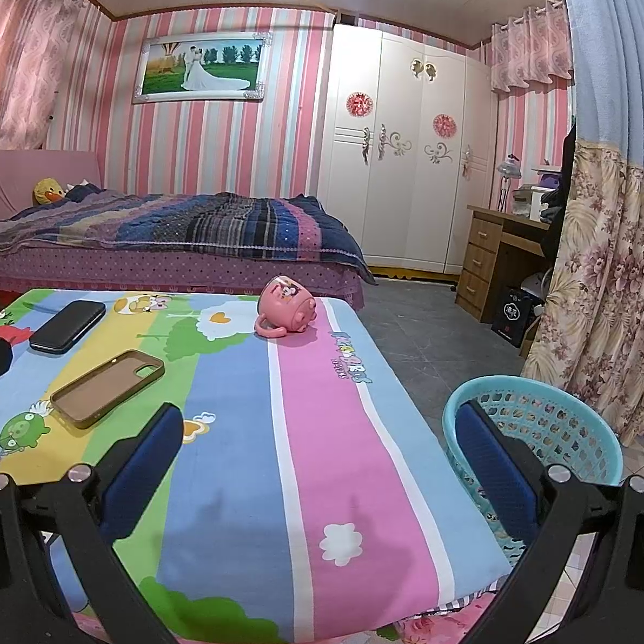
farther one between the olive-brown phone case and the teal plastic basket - the teal plastic basket
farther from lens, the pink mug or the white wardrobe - the white wardrobe
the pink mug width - 3.5 inches
